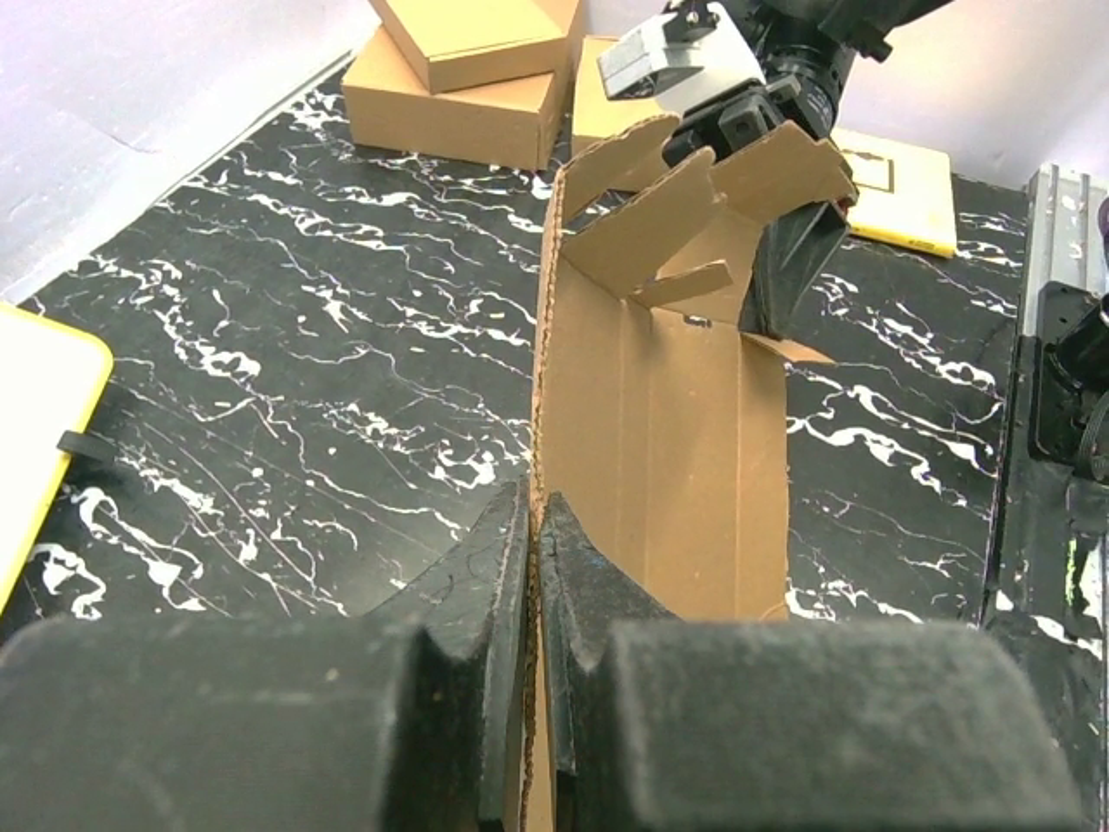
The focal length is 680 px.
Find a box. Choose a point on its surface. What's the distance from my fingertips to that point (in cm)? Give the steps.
Where the fingertips would meet: at (533, 507), depth ≈ 14.9 cm
Box: at (460, 44), depth ≈ 58.6 cm
Forward = object depth − fingertip depth = 58.6 − 14.9 = 43.7 cm
Right of the fingertips ≈ -6.9 cm
Down from the fingertips ≈ -34.6 cm
Straight-line distance = √(forward² + right² + down²) = √(43.7² + (-6.9)² + (-34.6)²) = 56.2 cm
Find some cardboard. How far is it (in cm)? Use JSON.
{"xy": [655, 406], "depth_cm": 26.5}
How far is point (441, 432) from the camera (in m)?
0.47
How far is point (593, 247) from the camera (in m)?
0.21
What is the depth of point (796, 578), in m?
0.42
